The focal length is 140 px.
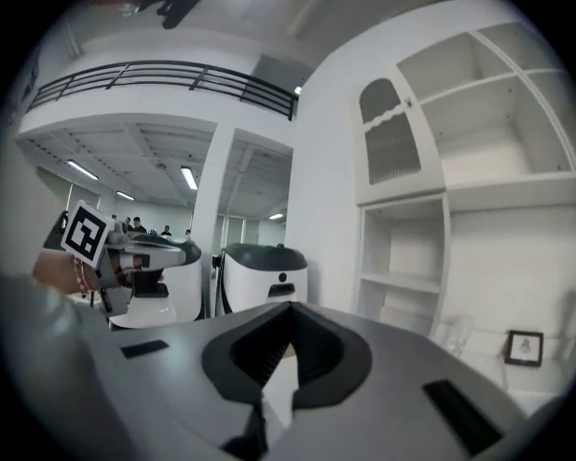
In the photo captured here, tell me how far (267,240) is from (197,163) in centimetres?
444.9

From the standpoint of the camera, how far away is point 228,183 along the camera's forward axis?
3169mm

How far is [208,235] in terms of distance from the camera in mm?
1235

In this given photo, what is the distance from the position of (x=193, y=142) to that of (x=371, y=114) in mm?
2625

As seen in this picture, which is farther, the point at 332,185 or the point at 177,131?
the point at 177,131

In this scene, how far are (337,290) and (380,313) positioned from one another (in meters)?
0.307

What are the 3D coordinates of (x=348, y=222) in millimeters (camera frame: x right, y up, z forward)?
(368, 52, 816)

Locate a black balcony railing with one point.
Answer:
[161, 79]

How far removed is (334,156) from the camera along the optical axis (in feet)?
3.255

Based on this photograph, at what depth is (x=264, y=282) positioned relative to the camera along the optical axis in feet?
2.265

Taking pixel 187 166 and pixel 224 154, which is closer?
pixel 224 154

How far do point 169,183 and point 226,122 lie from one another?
3235mm

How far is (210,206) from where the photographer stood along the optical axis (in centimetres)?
126.0

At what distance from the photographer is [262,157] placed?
2426mm

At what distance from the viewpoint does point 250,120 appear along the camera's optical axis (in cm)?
147.9

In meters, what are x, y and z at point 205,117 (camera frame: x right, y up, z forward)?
(-0.948, 1.284, 1.226)

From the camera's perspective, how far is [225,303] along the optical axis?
70.6 centimetres

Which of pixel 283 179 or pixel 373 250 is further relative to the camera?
pixel 283 179
